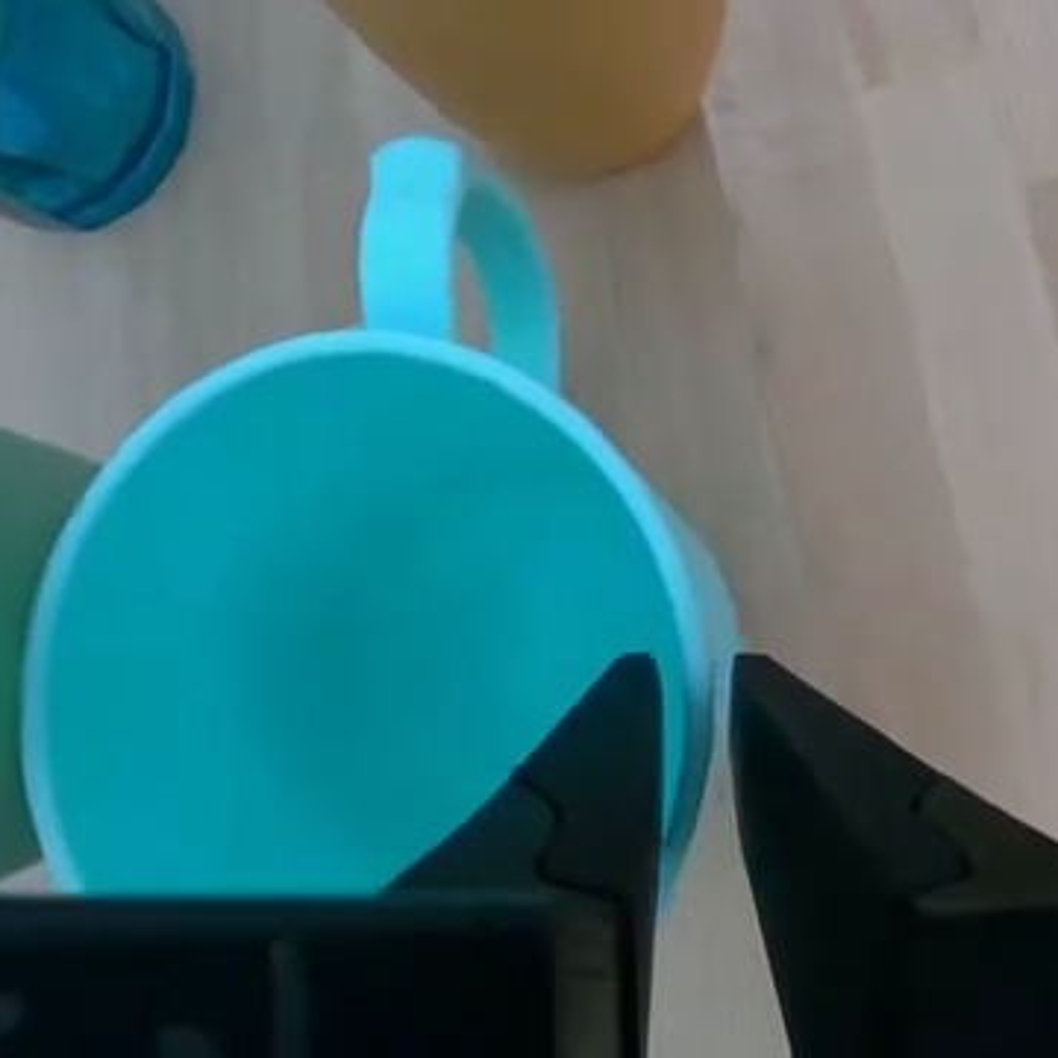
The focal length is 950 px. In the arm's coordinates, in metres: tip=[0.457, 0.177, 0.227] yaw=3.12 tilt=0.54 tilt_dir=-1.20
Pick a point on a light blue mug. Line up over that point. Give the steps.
Light blue mug: at (342, 621)
Where the gripper would land: (791, 689)
Gap right in the image ~ -0.060 m
Gap up in the image ~ 0.013 m
Image right, in the arm's axes = (cos(yaw), sin(yaw)) = (cos(3.12), sin(3.12)) = (-1.000, 0.022)
Image up, in the arm's axes = (-sin(yaw), cos(yaw)) = (-0.022, -1.000)
Move = gap right * image right + gap up * image up = -0.060 * (-1.000, 0.022) + 0.013 * (-0.022, -1.000) = (0.060, -0.014) m
Goal = tip + move = (0.457, 0.177) + (0.060, -0.014) = (0.517, 0.163) m
Distance to move = sqrt(0.060**2 + (-0.014)**2) = 0.062 m
Lined up before the move (within 0.02 m)? 0.062 >= 0.02, so no
